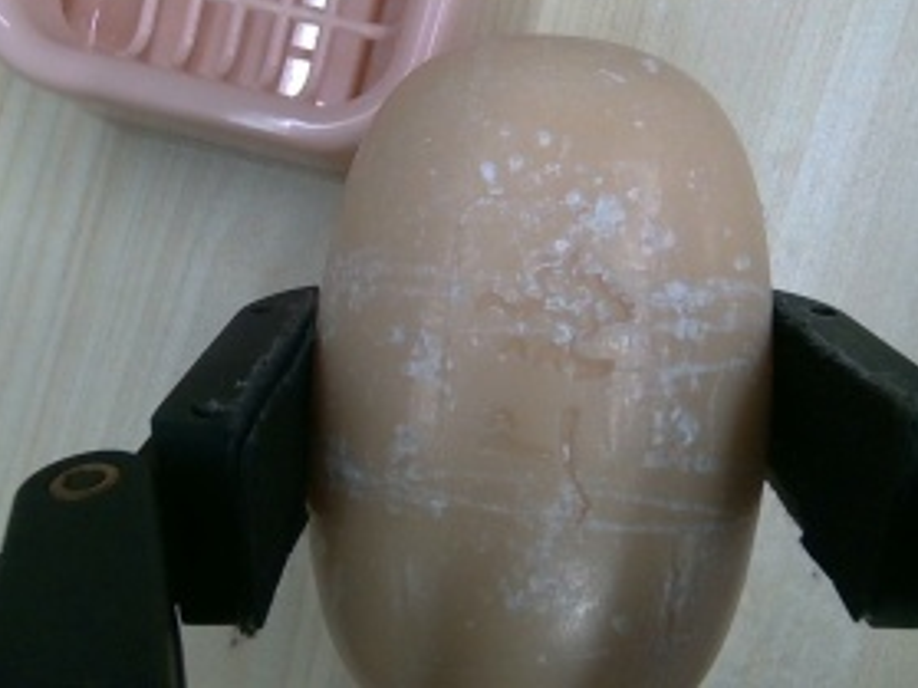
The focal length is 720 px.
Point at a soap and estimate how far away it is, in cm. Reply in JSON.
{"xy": [541, 357], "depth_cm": 7.2}
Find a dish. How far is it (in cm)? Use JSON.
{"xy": [218, 11], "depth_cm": 13.8}
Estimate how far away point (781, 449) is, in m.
0.088
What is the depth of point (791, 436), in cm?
8.5
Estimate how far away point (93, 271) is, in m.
0.155
